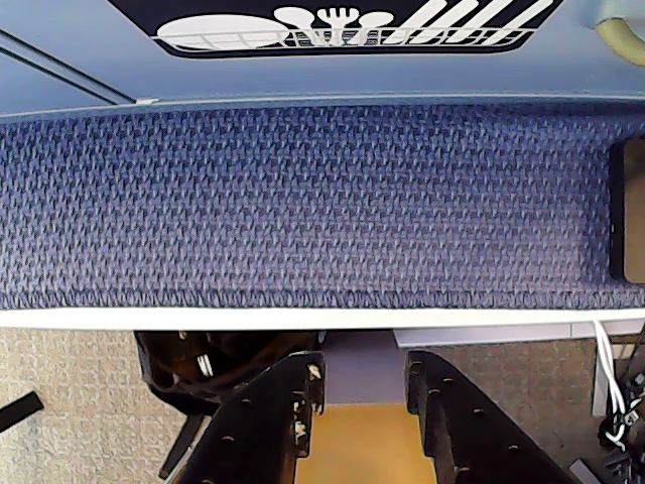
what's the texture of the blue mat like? a woven, basket-like texture
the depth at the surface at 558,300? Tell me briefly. The estimated depth of the surface at 558,300 from the camera is 322 mm.
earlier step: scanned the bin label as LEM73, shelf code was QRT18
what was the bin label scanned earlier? LEM73
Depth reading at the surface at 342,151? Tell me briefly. Relative to the camera, the surface at 342,151 sits at a depth of 320 mm.
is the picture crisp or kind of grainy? kind of grainy
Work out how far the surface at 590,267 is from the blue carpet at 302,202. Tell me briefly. Straight-line distance, the surface at 590,267 to the blue carpet at 302,202: 145 mm.
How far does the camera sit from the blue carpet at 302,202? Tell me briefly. The range from the camera to the blue carpet at 302,202 is 324 mm.
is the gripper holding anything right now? no, the jaws are open with nothing gripped between them.
